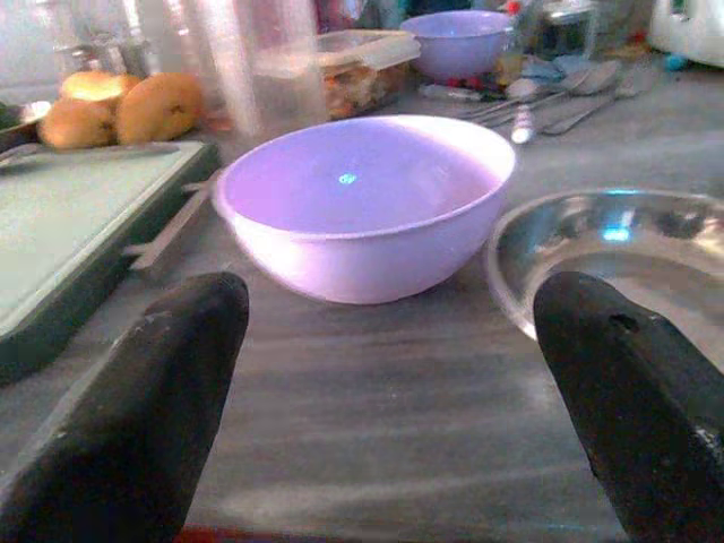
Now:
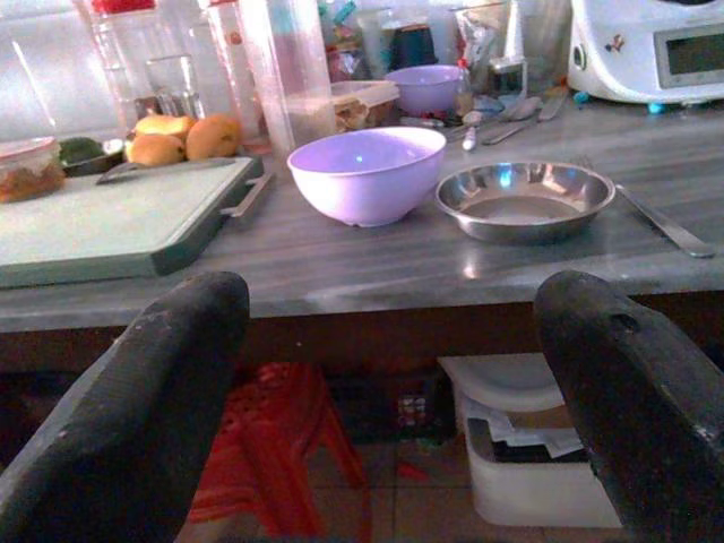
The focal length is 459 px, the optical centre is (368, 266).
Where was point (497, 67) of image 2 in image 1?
[554, 15]
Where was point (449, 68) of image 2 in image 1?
[489, 15]
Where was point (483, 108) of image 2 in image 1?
[533, 73]
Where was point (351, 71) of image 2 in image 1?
[355, 16]
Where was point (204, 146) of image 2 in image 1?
[140, 121]
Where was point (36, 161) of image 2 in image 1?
out of view
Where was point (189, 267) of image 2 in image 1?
[39, 374]
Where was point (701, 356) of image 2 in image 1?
on the gripper
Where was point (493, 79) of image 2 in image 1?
[547, 33]
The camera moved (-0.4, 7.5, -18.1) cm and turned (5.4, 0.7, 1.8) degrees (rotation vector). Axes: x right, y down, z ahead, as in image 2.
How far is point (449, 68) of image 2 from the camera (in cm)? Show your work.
Same point in image 1: (489, 15)
Lens distortion: small
Without the rotation = (489, 15) rotated by (-5.4, -0.7, -1.8) degrees = (471, 66)
Shift in x = 471 - 449 = 22 px
Pixels from centre = 471 - 368 = 103 px
Depth = (focal length · move right - pixels from centre · move ahead) / shift = (459 · (-0.4) - 103 · (-18.1)) / 22 = (-183.6 - (-1864.3)) / 22 = 1680.7 / 22 = 76.4 cm
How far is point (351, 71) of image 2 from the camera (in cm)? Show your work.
Same point in image 1: (355, 16)
Lens distortion: small
Without the rotation = (355, 16) rotated by (-5.4, -0.7, -1.8) degrees = (343, 70)
Shift in x = 343 - 351 = -8 px, too small to triangulate
Depth by eye ≈ 83.1 cm
